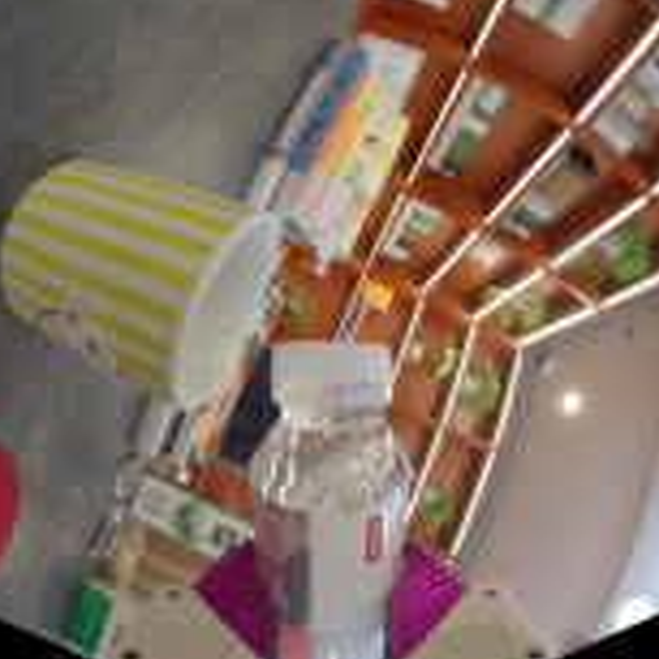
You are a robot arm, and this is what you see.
Query: What's the z-distance of the spot at 596,385 from the camera? Round it.
Result: roughly 1.8m
Query: Has the spot at 471,282 got more than 3.1m of space between it and the camera?
Result: no
Query: Could you estimate how much farther the spot at 338,320 is from the camera than the spot at 88,109? Round it.
Result: roughly 2.5m
Query: Tell me the distance from the viewpoint to the spot at 501,471. Round it.
Result: roughly 2.2m
Query: Which one is farther, camera-wise: the spot at 320,575 or the spot at 536,131?
Result: the spot at 536,131
Query: How far would I have to move to get from the spot at 501,471 to the spot at 471,282 in a straight line? Round it.
Result: roughly 1.3m
